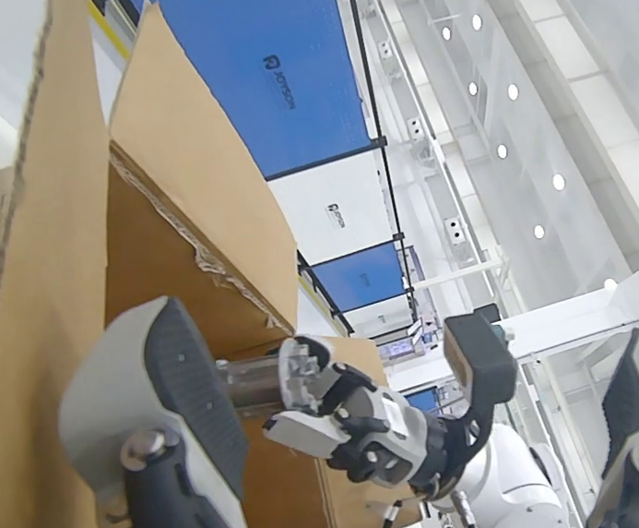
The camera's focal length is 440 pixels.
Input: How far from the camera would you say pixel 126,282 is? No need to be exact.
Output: 36 centimetres.
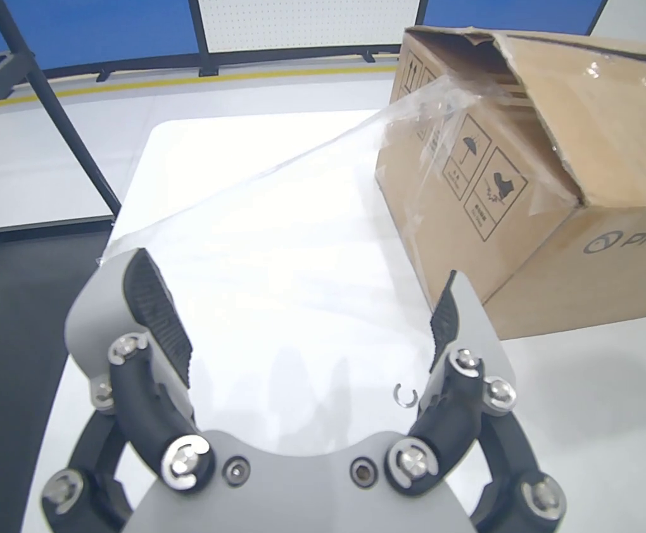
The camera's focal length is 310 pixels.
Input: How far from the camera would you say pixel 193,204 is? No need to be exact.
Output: 35 centimetres.
